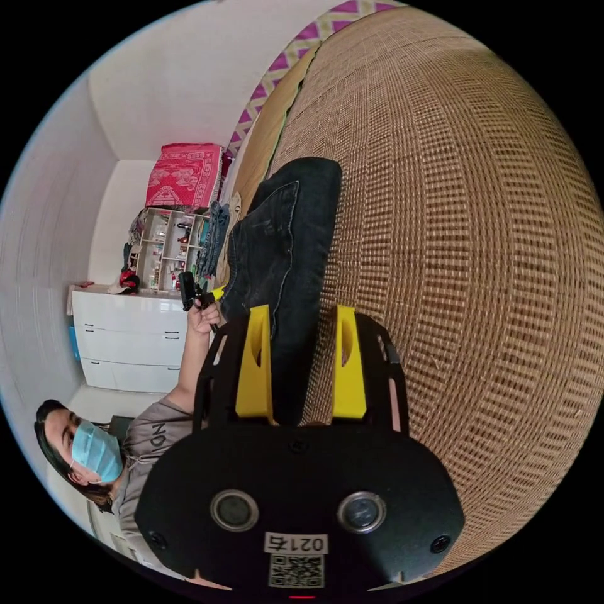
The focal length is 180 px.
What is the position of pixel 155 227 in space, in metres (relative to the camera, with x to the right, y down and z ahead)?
(-2.471, -1.306, 2.148)

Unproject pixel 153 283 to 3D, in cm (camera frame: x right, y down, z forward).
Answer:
(-247.0, -38.2, 228.7)

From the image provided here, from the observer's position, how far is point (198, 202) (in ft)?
6.776

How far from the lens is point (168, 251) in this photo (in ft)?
7.691

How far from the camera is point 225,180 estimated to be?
2148 mm

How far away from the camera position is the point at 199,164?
184.8 centimetres

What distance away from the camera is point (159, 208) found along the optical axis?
1961mm

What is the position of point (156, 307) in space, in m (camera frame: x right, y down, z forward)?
(-2.099, 0.016, 2.021)

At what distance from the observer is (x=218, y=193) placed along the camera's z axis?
2133mm

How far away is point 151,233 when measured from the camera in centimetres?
213.3

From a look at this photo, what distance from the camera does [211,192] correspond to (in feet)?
6.805

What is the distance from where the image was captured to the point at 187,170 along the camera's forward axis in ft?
5.966

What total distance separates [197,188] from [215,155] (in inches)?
22.68
